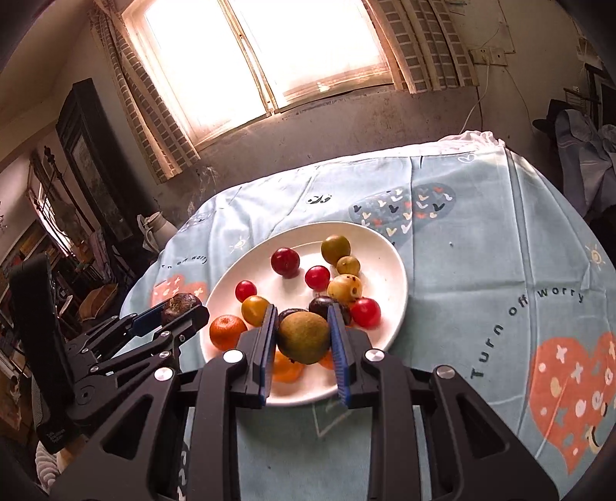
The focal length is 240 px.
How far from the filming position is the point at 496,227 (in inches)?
9.01

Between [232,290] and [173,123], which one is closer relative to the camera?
[232,290]

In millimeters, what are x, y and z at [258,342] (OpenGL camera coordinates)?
(-19, -36, -88)

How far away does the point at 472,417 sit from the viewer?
4.4 centimetres

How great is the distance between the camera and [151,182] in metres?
1.308

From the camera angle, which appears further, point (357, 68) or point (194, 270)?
point (357, 68)

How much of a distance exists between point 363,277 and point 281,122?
3.061ft

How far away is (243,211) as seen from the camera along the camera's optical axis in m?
0.560

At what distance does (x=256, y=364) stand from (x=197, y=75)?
4.520ft

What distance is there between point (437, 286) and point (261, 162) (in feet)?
3.503

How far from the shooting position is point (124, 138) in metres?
1.096

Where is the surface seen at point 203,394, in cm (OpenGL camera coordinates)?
(-3.0, -4.2, -5.5)

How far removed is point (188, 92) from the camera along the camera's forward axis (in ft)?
3.193

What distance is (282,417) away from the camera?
0.188m

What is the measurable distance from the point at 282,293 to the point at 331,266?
0.074 metres

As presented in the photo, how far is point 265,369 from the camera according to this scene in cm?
7.5

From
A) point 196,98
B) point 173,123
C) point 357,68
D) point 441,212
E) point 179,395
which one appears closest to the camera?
point 179,395

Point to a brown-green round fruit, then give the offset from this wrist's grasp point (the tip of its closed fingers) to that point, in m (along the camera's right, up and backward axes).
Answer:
(303, 337), offset (-0.002, -0.002, 0.028)
